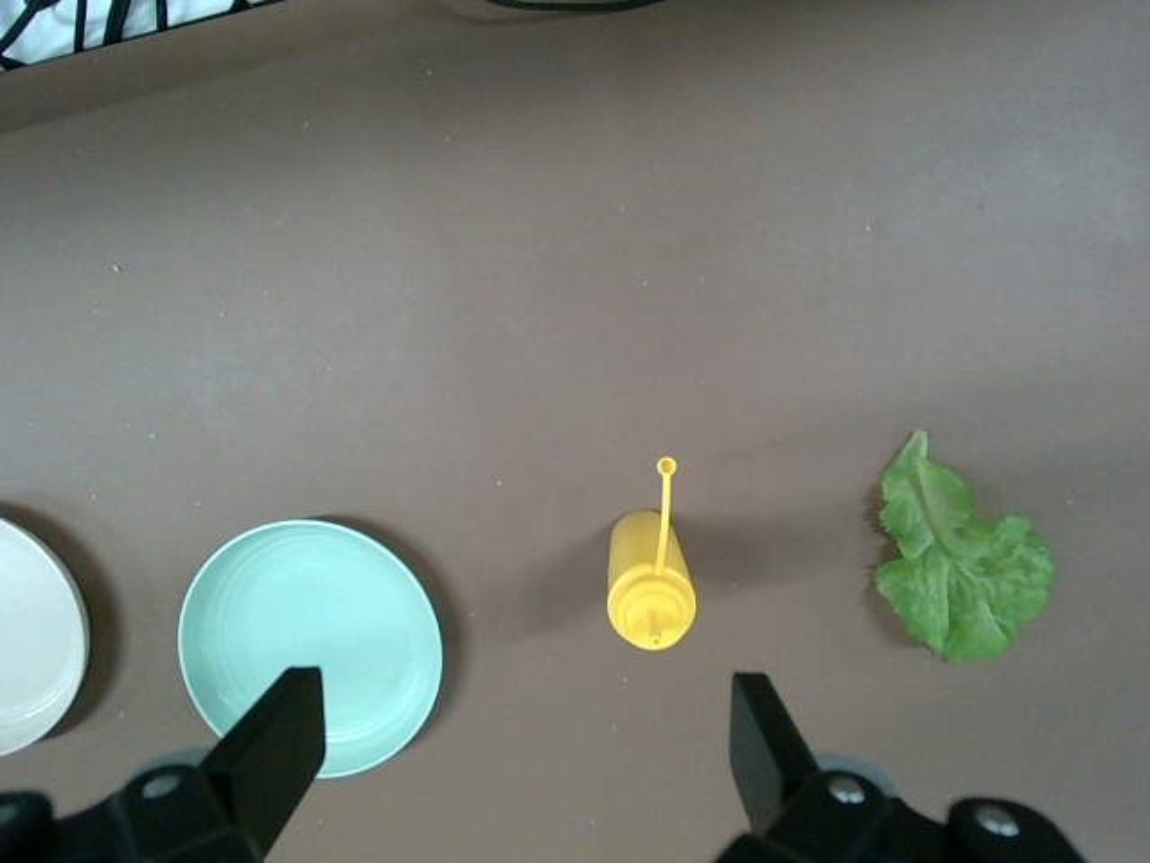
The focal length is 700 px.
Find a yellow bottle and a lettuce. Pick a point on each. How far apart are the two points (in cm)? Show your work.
Yellow bottle: at (649, 596), depth ≈ 36.7 cm
Lettuce: at (958, 576), depth ≈ 49.5 cm
Gap in the image plane ≈ 23.5 cm
Depth gap = 49.5 − 36.7 = 12.8 cm
Total distance = √(gap in the image plane² + depth gap²) = √(23.5² + 12.8²) = 26.8 cm
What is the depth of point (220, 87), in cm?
49.6
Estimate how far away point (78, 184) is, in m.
0.508
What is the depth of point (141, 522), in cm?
53.3
